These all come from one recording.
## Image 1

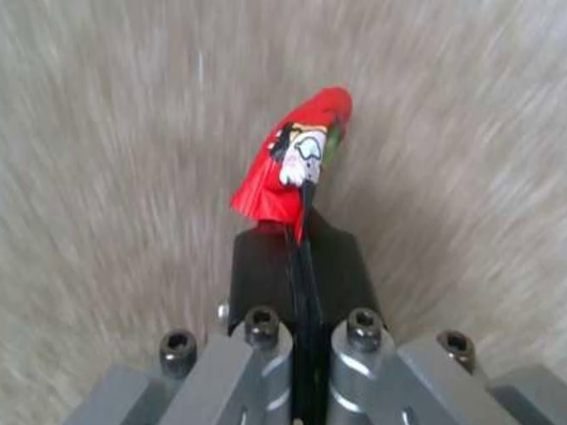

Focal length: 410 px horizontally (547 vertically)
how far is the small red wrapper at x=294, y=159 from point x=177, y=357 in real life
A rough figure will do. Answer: 2 inches
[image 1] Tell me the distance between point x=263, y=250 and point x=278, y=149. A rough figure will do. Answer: 1 inch
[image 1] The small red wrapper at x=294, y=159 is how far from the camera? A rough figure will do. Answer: 5 inches
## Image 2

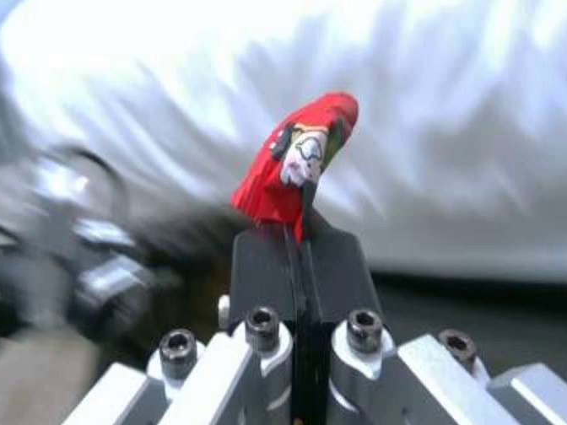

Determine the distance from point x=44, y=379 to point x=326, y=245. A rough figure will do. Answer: 39 inches
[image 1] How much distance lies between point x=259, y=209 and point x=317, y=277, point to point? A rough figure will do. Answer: 1 inch
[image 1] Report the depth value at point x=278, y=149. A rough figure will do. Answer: 5 inches
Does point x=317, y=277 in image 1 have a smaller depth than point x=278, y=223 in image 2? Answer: yes
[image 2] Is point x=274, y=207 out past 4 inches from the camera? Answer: yes
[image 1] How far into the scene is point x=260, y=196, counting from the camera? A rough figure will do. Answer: 5 inches
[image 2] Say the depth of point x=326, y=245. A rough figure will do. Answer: 5 inches
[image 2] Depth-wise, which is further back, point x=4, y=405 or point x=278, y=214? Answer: point x=4, y=405
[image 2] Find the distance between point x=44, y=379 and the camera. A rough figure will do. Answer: 36 inches
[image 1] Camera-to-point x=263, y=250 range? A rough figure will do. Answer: 5 inches
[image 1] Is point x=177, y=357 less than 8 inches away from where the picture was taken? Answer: yes
